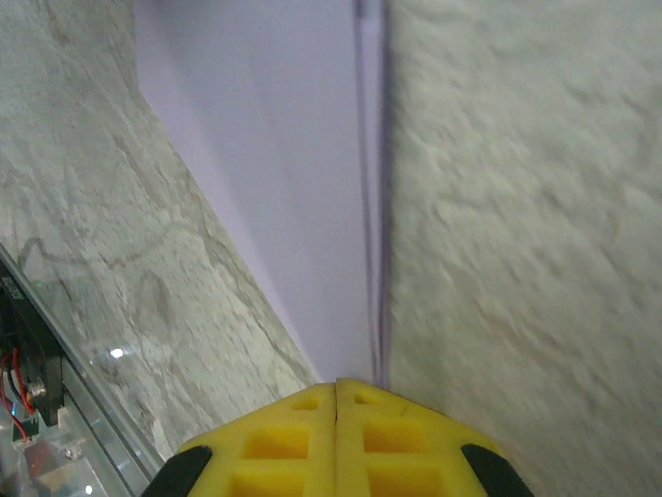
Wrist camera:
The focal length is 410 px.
Between the paper at column 279, row 155 and the spot at pixel column 154, row 221, the one lying at greater depth is the spot at pixel column 154, row 221.
From the viewpoint of this photo, the spot at pixel column 529, row 270 is 0.065 meters away.
Looking through the camera, the spot at pixel column 257, row 258 is about 0.110 meters away.
The spot at pixel column 107, row 472 appears at a camera distance of 0.240 meters.
Looking through the camera, the spot at pixel column 523, row 260 is about 0.065 meters away.
Measured from the camera, the spot at pixel column 553, row 177 is 0.060 meters away.
